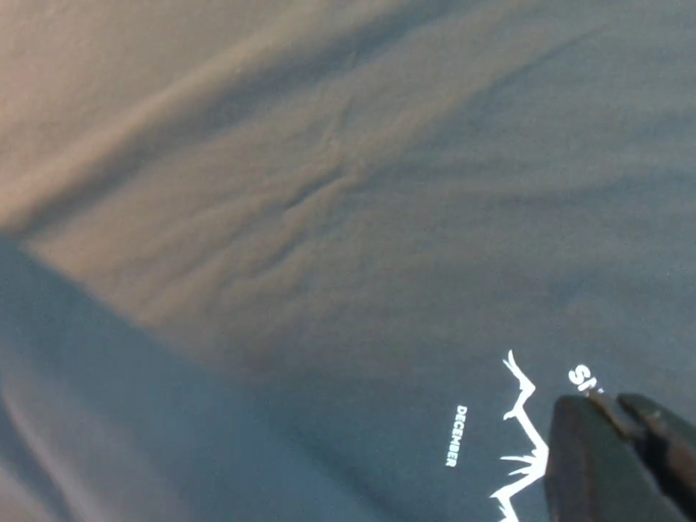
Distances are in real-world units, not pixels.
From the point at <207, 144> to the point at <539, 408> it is 23.6 cm.
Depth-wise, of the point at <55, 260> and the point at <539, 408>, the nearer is the point at <539, 408>.
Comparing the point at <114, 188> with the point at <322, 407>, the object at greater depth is the point at <114, 188>.
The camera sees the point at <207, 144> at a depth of 39.1 cm.
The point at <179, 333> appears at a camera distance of 35.0 cm.
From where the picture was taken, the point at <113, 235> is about 38.0 cm away.
